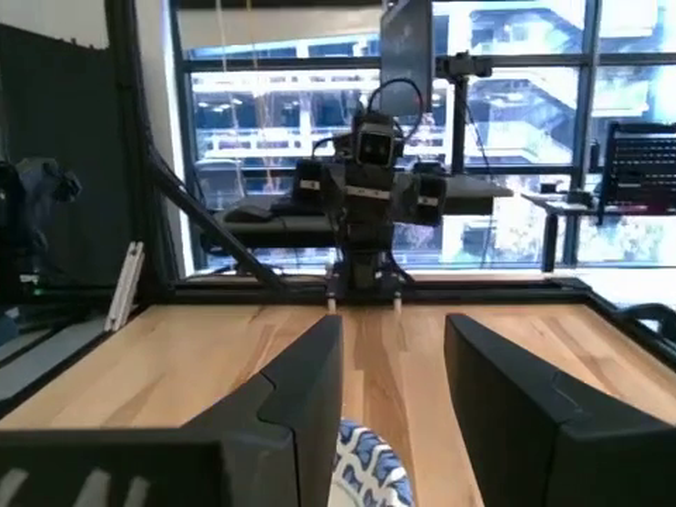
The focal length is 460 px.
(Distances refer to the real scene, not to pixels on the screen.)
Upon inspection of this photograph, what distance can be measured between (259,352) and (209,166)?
3.176 m

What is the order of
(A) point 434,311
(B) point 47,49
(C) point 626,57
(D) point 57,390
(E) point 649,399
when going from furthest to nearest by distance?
(C) point 626,57 > (B) point 47,49 > (A) point 434,311 > (D) point 57,390 > (E) point 649,399

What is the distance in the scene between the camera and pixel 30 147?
2.696 m

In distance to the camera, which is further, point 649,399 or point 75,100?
point 75,100

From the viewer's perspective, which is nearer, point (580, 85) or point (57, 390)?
point (57, 390)

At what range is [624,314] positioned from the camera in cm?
61.9

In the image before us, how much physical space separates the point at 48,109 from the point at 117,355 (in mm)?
2795

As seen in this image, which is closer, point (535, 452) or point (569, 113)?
point (535, 452)

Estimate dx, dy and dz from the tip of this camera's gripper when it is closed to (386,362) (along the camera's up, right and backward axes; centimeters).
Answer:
(-11.4, 4.4, -44.5)

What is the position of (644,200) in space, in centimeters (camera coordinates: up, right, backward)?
(24.3, 141.0, -203.5)

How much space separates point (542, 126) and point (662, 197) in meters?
1.632

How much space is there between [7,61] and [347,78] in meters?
2.089

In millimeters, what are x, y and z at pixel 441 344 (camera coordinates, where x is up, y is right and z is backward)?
(-119, 137, -597)

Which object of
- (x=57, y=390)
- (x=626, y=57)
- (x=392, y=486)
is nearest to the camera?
(x=392, y=486)

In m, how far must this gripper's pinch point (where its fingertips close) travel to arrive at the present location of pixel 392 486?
0.197

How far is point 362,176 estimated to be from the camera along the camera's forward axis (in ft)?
1.870

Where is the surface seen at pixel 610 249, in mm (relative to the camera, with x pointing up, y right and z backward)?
(28, 2153, -3510)

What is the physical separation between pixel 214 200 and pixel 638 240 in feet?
10.881

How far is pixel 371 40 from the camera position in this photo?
3.322 m

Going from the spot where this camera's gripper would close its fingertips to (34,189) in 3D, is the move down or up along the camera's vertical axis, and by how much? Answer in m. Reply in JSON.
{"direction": "up", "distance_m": 0.124}

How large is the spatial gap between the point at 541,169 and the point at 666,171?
1.584 m

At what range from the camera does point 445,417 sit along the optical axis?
441 millimetres

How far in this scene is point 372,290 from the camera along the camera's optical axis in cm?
74.4

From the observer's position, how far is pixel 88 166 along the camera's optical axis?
2.902 metres

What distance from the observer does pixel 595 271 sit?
354.1cm

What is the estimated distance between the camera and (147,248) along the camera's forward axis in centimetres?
74.9

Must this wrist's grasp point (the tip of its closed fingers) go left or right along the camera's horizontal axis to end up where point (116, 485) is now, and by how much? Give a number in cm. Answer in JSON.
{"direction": "left", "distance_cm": 3.3}
